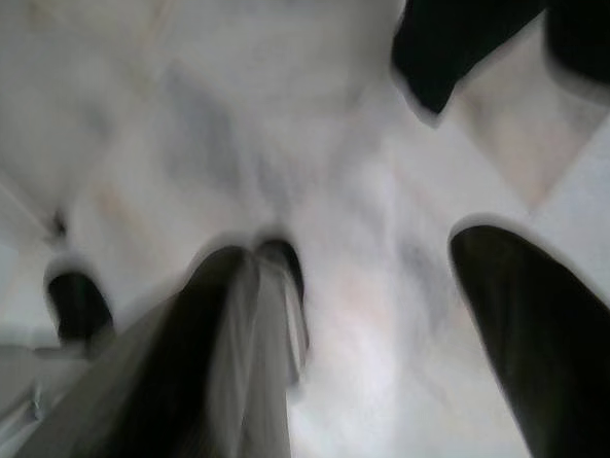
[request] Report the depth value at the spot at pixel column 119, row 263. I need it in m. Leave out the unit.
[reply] 0.586
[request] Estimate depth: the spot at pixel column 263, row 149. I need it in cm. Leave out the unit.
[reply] 58.0
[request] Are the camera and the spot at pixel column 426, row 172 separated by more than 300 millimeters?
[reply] Yep
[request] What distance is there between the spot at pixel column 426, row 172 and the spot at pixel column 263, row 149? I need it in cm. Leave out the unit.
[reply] 23.2
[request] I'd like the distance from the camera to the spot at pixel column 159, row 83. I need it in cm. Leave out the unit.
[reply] 57.3
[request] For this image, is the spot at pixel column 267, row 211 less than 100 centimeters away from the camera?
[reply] Yep
